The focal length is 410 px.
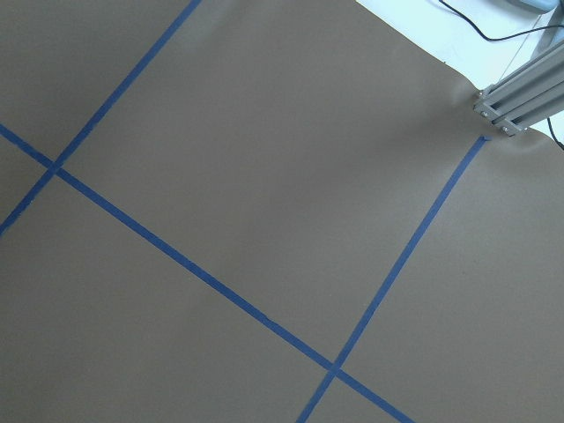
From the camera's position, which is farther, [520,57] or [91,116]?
[520,57]

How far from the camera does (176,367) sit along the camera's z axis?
0.46 m

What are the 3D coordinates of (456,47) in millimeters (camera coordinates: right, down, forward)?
(282, -270, 661)

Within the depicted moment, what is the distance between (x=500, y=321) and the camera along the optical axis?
19.90 inches

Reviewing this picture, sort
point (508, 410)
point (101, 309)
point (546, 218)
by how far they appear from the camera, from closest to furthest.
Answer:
point (101, 309), point (508, 410), point (546, 218)

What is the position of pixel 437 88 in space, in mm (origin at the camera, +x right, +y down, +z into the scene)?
(202, -164, 534)

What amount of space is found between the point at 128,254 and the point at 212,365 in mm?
158

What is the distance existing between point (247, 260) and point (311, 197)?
10.8 centimetres

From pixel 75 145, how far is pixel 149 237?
138mm

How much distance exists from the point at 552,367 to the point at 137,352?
1.640 ft

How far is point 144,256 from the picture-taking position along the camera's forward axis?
46.9cm

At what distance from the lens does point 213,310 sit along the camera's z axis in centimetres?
47.0

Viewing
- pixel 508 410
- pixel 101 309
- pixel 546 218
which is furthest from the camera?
pixel 546 218

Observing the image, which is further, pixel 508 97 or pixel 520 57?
pixel 520 57

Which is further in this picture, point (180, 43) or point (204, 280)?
point (180, 43)

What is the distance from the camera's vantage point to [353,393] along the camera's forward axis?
0.47 m

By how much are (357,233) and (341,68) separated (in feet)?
0.70

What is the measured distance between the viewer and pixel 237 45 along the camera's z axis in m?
0.51

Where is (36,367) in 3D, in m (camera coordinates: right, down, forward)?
(-0.266, 0.167, 0.442)

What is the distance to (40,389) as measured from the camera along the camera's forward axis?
439 millimetres

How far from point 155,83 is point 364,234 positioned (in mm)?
314

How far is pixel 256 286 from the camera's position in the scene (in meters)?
0.48

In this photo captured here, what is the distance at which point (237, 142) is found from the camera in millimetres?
499
